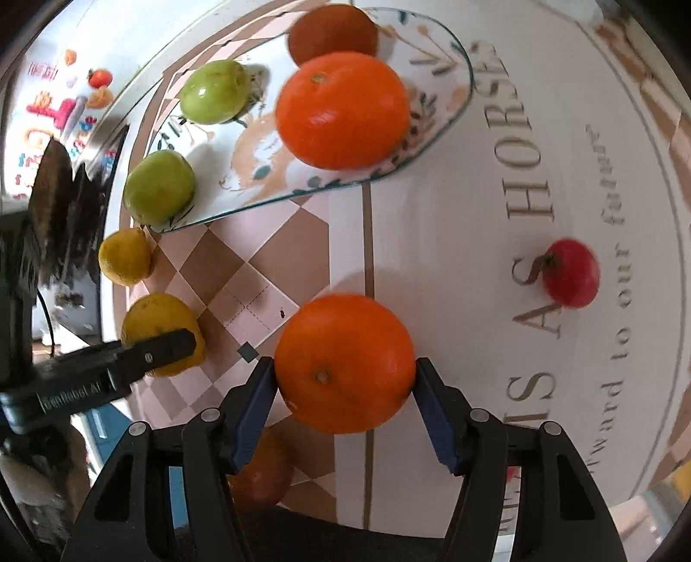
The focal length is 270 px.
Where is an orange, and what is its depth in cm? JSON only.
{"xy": [344, 352], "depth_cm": 9.2}
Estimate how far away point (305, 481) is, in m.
0.155
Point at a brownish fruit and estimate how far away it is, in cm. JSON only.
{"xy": [264, 479], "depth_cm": 12.2}
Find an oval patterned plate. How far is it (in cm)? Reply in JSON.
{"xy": [243, 166], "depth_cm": 16.2}
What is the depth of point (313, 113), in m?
0.090
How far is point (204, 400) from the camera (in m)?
0.189
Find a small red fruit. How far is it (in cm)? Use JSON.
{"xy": [569, 266], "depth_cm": 8.3}
